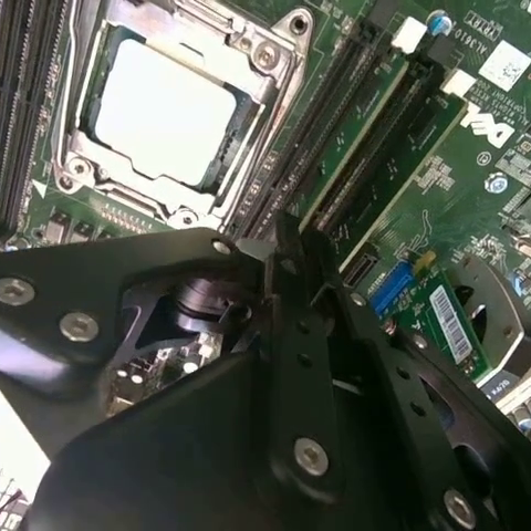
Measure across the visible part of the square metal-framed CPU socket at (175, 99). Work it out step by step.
True span ≈ 6.9 cm
Endpoints: (85, 72), (276, 129)
Span in pixels = sqrt((276 - 85)^2 + (129 - 72)^2) = 199 px
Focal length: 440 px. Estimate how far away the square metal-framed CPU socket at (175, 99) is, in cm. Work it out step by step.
Depth = focal length * true span / span in pixels = 440 * 6.9 / 199 = 15.3 cm
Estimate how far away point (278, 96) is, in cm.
15.1
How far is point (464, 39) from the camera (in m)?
0.141
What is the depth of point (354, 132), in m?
0.152
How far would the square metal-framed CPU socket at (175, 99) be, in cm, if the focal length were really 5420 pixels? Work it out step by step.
Depth = focal length * true span / span in pixels = 5420 * 6.9 / 199 = 187.9 cm
